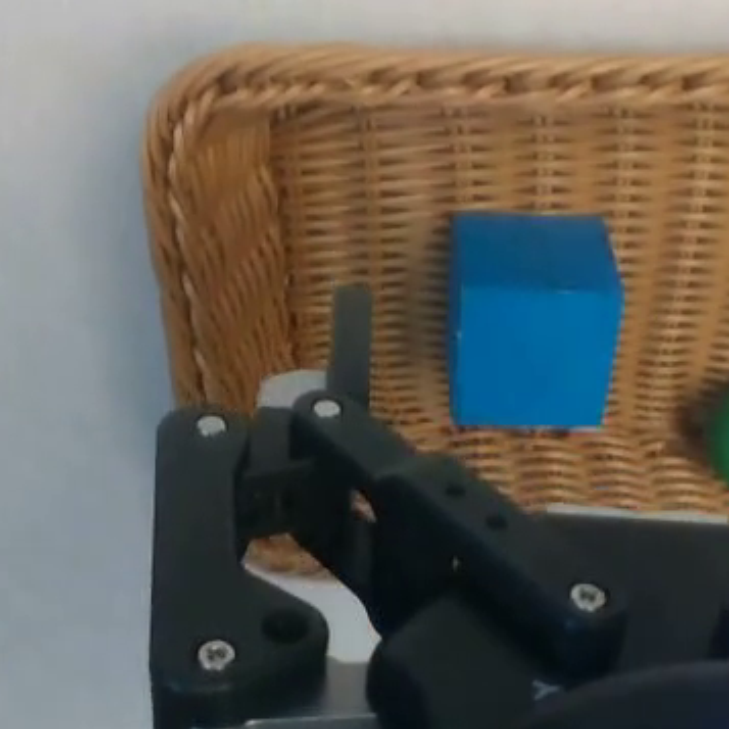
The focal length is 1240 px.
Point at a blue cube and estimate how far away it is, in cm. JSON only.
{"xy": [536, 276], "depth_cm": 36.8}
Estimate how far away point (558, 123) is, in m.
0.391
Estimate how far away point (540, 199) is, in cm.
40.3
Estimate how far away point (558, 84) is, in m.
0.331
